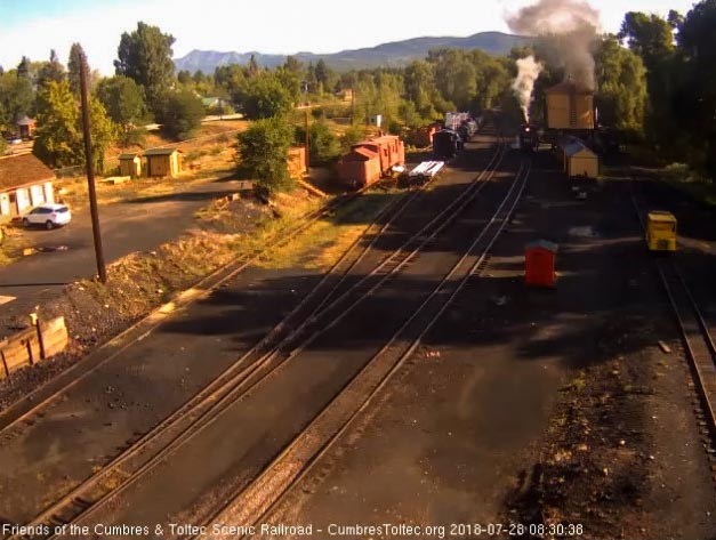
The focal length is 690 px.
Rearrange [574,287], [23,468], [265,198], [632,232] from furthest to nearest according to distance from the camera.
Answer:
[265,198]
[632,232]
[574,287]
[23,468]

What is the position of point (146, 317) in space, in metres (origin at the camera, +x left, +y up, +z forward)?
(5.85, -1.33, 19.23)

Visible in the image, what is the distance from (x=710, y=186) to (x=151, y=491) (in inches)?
1376

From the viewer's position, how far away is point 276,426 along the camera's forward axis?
43.4 ft

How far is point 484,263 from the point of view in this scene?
2403 centimetres

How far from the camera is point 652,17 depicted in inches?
2985

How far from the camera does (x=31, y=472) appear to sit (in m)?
12.0

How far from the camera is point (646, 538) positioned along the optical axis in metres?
9.27

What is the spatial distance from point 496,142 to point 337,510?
60.1 m

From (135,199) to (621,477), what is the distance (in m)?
32.0

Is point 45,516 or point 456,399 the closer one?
point 45,516

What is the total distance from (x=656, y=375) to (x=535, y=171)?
32832 millimetres

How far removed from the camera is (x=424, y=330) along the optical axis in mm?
17750

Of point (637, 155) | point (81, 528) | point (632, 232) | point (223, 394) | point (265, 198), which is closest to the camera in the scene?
point (81, 528)

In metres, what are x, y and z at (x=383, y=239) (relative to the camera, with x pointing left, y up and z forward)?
(-1.02, 1.25, 28.14)

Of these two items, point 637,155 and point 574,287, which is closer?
point 574,287

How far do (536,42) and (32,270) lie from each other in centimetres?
6708

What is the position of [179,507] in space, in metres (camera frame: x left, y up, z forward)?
(2.75, -3.66, 10.71)

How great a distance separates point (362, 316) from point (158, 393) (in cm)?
623

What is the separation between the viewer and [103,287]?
2061cm

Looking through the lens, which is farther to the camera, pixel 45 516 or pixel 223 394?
pixel 223 394

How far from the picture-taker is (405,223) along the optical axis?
1219 inches

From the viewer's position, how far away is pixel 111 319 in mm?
19203
